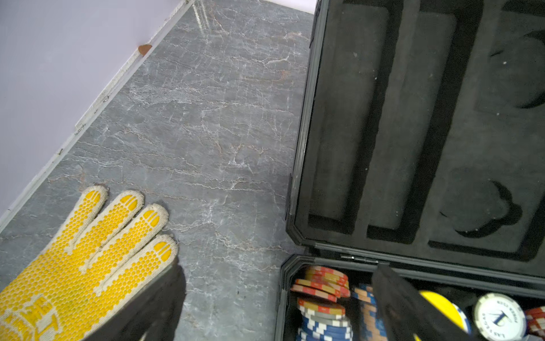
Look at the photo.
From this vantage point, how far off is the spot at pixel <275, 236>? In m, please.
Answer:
0.218 metres
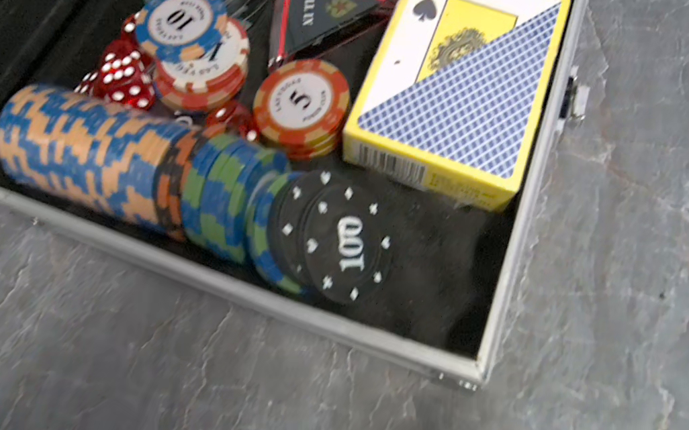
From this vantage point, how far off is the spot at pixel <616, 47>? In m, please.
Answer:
0.208 metres
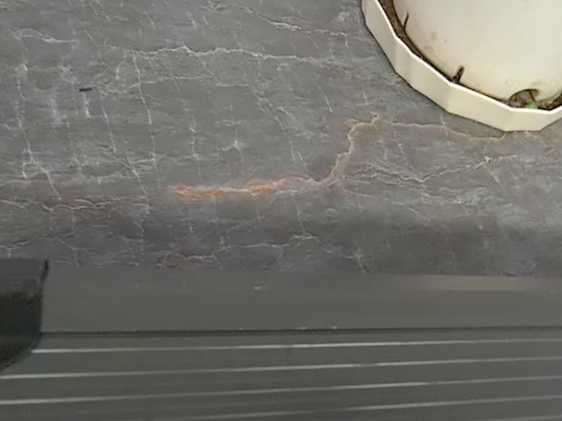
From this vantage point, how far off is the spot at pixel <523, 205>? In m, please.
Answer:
0.307 metres
